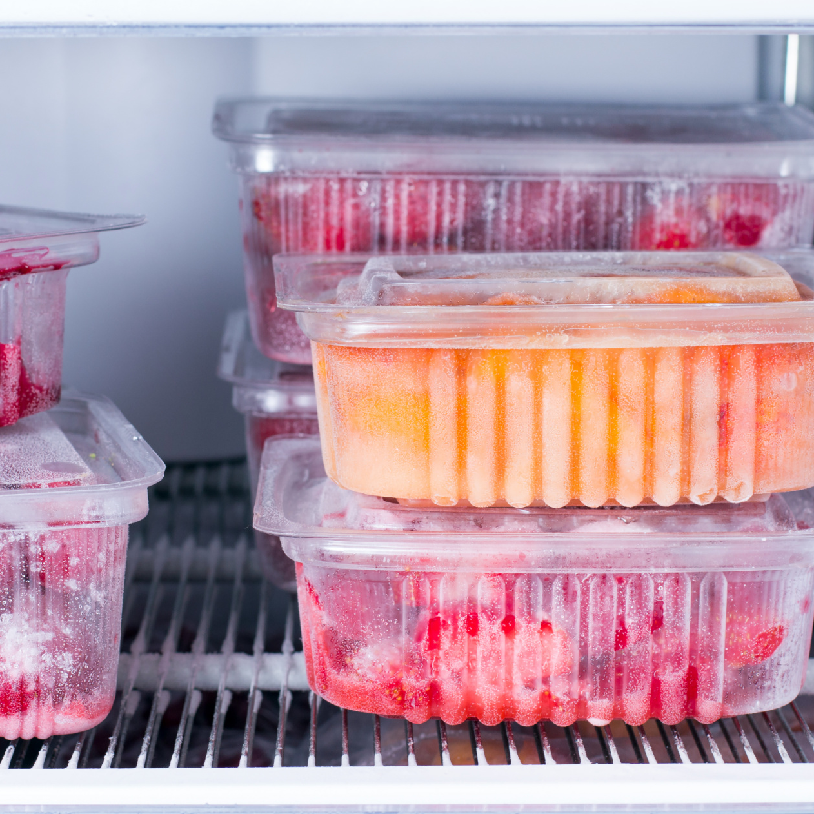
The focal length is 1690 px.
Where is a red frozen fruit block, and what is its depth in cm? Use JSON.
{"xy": [556, 645], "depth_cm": 45.1}
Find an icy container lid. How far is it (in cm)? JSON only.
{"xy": [527, 140], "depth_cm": 51.0}
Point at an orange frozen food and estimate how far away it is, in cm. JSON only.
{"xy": [577, 374], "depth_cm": 43.2}
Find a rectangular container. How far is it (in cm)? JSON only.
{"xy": [513, 182], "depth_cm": 50.6}
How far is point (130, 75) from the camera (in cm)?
61.7
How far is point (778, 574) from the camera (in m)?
0.450
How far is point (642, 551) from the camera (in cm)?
44.4
